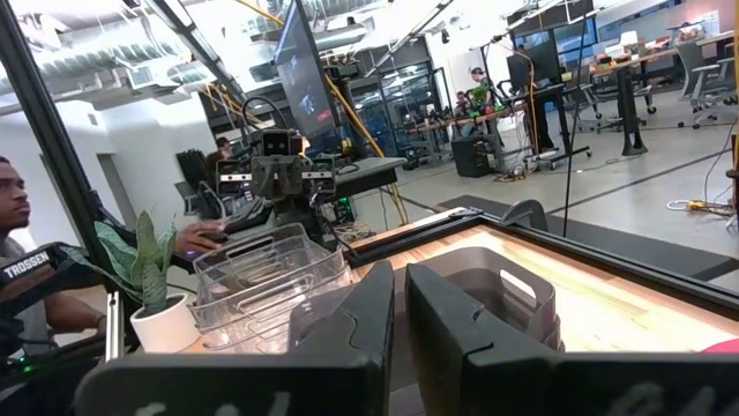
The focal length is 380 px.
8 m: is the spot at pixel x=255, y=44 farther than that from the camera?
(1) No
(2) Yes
1

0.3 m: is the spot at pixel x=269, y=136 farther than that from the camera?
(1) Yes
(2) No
1

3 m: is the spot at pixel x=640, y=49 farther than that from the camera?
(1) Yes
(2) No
1

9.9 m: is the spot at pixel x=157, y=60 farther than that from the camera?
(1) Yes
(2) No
2

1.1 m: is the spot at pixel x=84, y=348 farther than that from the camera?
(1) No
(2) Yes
1

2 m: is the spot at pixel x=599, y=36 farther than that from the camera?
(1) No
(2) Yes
2

